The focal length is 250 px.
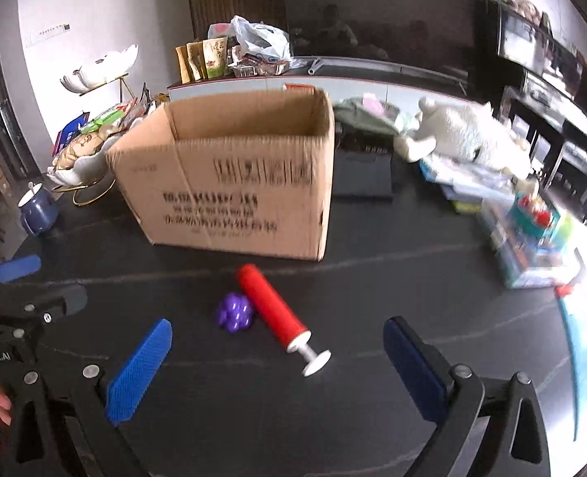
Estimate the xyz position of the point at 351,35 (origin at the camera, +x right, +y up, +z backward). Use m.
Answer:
(0.359, 1.191, -1.098)

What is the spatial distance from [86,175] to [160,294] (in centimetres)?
28.6

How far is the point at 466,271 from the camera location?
265mm

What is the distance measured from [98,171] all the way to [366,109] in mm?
473

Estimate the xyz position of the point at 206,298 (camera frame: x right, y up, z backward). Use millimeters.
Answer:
(-95, -66, -259)

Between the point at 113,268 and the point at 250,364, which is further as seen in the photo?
the point at 113,268

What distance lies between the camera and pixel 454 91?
1079 mm

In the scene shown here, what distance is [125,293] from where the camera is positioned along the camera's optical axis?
0.26m

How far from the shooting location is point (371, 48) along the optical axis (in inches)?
44.67

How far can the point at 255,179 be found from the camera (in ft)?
0.68

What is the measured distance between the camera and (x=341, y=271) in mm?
278

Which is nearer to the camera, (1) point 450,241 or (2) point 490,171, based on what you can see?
(1) point 450,241

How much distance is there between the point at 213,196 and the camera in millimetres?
229

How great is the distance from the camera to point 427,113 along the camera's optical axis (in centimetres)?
38.2

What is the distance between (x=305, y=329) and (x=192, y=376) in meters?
0.12

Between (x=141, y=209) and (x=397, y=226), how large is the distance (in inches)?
12.81

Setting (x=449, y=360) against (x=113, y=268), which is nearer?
(x=449, y=360)
